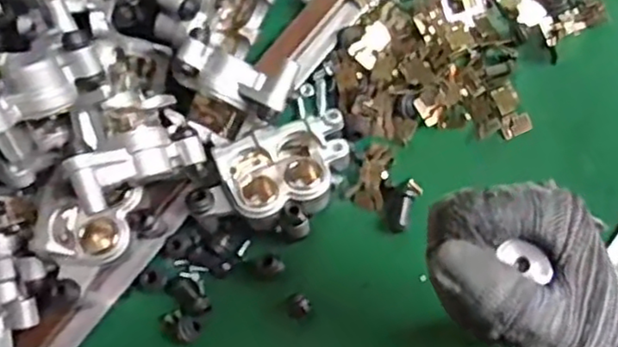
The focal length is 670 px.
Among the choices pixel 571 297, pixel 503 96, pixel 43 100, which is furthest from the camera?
pixel 503 96

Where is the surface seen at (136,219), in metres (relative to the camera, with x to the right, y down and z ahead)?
(-0.111, 0.031, 0.478)

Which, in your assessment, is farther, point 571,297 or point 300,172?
point 300,172

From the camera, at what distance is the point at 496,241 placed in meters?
0.261

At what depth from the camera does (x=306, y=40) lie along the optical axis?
20.99 inches

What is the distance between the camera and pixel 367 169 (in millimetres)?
481

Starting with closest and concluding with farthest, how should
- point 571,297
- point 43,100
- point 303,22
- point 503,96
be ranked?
point 571,297 → point 43,100 → point 503,96 → point 303,22

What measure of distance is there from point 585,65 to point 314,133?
0.206 metres

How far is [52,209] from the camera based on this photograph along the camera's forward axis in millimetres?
451

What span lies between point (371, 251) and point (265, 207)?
0.273 ft

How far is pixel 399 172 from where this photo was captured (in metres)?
0.477

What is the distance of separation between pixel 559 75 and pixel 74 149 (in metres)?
0.322

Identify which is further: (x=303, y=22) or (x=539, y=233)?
(x=303, y=22)

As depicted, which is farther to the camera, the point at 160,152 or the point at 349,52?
the point at 349,52

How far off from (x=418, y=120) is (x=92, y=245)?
9.32 inches

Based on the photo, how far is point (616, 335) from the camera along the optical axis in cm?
26.2

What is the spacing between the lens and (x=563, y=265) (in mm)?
253

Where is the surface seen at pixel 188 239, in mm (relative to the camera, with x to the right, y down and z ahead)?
(-81, 47, 497)

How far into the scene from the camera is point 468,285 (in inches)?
9.67

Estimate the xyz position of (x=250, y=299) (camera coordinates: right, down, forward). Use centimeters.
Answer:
(-4.0, 9.1, 50.1)

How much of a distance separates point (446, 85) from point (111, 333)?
0.957 ft

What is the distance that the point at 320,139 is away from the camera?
45.0 cm

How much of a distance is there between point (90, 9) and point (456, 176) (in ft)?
0.896
